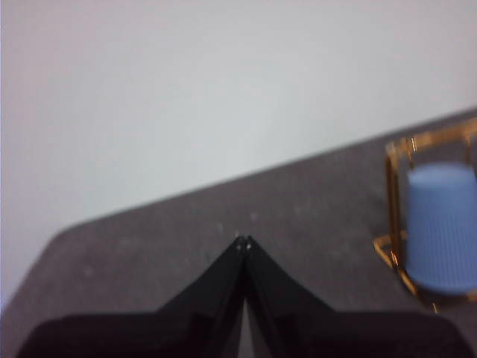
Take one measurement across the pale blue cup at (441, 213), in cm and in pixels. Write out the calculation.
Physical size ≈ 12.6 cm
Opposite edges: (441, 162), (441, 292)
Apparent size = 292 - 162 = 130 px
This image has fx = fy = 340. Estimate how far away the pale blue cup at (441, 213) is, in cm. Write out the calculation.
Depth = focal length · physical size / apparent size = 340 · 12.6 / 130 = 33.0 cm
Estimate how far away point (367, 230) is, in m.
0.51
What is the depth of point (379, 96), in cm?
77.4
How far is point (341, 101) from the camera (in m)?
0.76
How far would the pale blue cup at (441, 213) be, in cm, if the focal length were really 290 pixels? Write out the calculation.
Depth = focal length · physical size / apparent size = 290 · 12.6 / 130 = 28.1 cm
